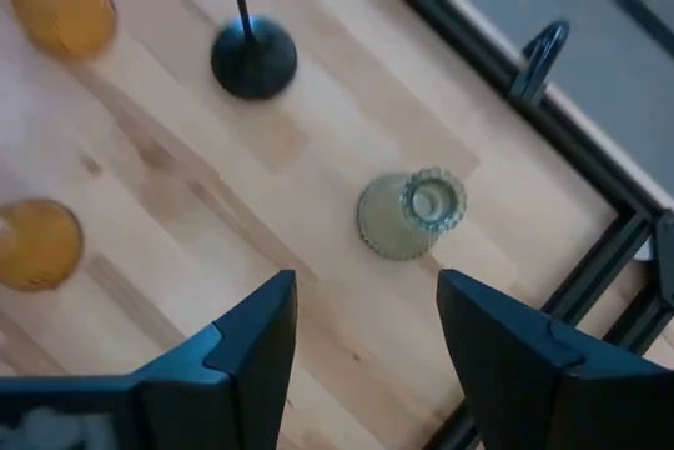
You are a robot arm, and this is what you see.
Am I supposed to move up or down in my camera frame to point at the black frame rail?
Answer: down
Does the black frame rail appear on the left or right relative to the tool tip?
Answer: right
How far the fingers are from the pale greenish holder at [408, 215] (cm)? Leave out the unit.
Answer: 14.0
